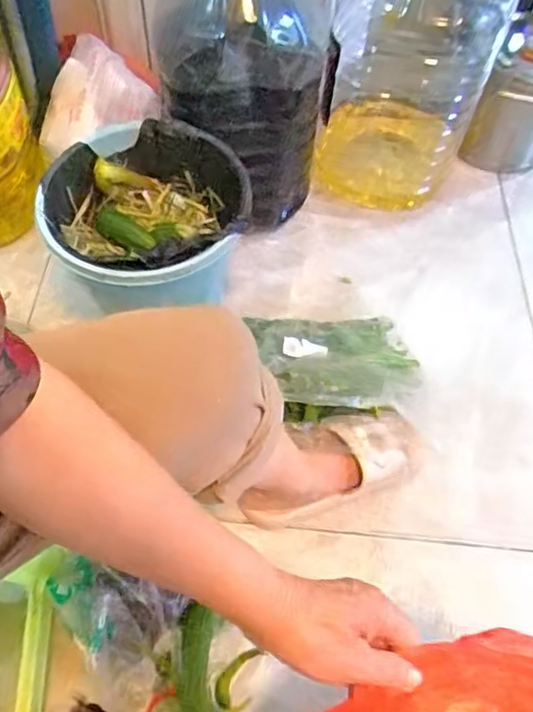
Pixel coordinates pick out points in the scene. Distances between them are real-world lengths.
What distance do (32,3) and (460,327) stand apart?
0.894 m

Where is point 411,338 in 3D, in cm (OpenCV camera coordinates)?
(22.1, -3.0, 93.1)

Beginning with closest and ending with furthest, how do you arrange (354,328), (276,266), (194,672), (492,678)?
(492,678) → (194,672) → (354,328) → (276,266)

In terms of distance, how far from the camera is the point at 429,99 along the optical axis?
971 mm

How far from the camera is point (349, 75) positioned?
39.97 inches

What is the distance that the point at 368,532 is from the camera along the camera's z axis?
787 mm

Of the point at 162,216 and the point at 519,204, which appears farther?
the point at 519,204

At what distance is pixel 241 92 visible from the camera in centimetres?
77.6

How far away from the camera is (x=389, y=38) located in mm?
878

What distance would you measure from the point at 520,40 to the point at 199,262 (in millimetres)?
754

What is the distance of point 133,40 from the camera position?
107.6 cm

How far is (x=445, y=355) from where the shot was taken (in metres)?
0.915

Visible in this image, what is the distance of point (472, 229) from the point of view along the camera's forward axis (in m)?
1.035

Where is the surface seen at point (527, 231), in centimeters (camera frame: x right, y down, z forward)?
(44.3, -21.7, 103.7)

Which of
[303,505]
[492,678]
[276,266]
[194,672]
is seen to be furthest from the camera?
[276,266]

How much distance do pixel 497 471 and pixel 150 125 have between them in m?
0.654

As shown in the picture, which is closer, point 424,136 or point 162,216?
point 162,216

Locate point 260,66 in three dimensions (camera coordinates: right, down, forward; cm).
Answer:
(-0.9, -38.0, 74.4)

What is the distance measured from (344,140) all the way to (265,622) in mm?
904

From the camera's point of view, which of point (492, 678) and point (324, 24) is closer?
point (492, 678)

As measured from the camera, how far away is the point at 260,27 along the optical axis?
728 millimetres

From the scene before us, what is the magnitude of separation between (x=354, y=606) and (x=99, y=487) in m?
0.187

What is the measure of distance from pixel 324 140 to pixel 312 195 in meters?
0.103
